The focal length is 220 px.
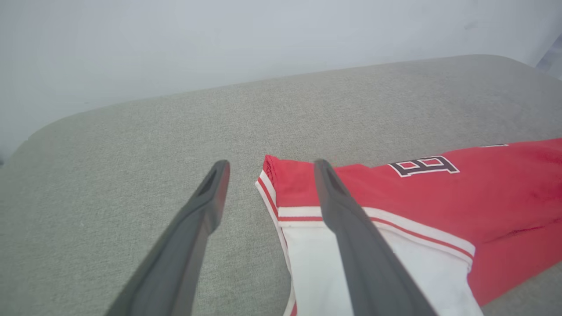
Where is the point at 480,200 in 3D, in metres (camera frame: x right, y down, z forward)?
(0.200, 0.050, 0.208)

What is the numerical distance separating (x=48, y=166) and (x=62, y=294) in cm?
20.2

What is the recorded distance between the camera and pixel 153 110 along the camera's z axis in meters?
0.37

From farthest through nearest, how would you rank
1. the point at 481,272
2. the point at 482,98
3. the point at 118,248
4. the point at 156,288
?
the point at 482,98, the point at 118,248, the point at 481,272, the point at 156,288

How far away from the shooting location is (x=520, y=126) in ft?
1.01

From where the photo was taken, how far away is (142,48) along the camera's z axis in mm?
483

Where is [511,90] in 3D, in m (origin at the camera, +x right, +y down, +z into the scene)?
(0.432, -0.115, 0.382)

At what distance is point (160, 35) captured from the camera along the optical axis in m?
0.47

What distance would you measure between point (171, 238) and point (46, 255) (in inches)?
9.85

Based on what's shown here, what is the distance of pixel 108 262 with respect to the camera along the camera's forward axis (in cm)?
19.2

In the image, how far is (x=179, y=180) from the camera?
25.1 centimetres

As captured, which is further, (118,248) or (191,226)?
(118,248)

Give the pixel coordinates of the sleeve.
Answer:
(315, 267)

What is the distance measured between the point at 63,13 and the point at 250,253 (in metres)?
0.59

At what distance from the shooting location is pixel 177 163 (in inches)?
10.58

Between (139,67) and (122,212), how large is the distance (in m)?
0.43

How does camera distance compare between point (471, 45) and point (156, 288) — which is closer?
point (156, 288)

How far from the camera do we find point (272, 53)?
563mm
